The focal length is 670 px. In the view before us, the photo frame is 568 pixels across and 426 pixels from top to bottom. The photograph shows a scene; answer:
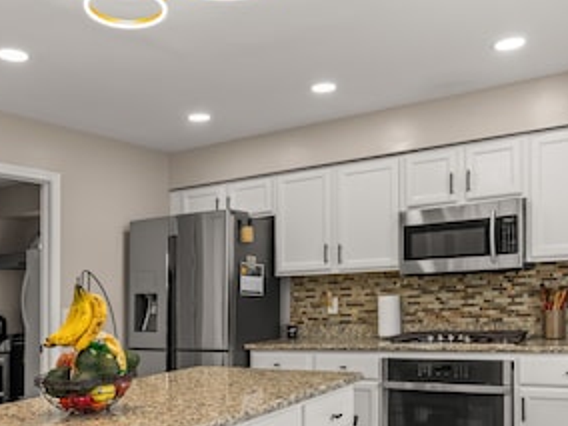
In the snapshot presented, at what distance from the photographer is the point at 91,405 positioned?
1823mm

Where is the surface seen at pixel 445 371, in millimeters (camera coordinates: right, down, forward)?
(925, 915, 3795)

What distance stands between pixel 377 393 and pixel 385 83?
1846 mm

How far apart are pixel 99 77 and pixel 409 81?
1753 millimetres

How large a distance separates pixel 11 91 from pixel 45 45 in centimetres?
76

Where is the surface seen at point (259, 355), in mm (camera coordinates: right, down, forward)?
(-175, 989, 4532)

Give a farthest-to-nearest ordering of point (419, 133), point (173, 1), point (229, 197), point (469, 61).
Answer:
1. point (229, 197)
2. point (419, 133)
3. point (469, 61)
4. point (173, 1)

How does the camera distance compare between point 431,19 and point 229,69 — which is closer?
point 431,19

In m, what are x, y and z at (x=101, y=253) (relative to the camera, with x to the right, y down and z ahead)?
(-1.34, 0.30, 4.82)

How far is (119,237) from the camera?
16.3 ft

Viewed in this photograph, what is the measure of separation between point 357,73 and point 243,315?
5.96 ft

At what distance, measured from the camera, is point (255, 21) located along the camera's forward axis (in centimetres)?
306

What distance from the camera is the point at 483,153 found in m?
4.15

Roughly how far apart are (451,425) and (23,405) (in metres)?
2.57

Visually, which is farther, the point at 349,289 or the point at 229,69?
the point at 349,289

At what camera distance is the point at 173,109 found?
435 centimetres

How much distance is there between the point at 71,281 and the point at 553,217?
123 inches

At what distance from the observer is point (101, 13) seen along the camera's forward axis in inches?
117

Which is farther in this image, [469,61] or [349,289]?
[349,289]

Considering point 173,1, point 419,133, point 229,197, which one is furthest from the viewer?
point 229,197

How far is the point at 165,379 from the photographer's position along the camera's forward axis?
2.63m

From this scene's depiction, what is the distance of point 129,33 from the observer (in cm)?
318

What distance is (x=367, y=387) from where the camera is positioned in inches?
159
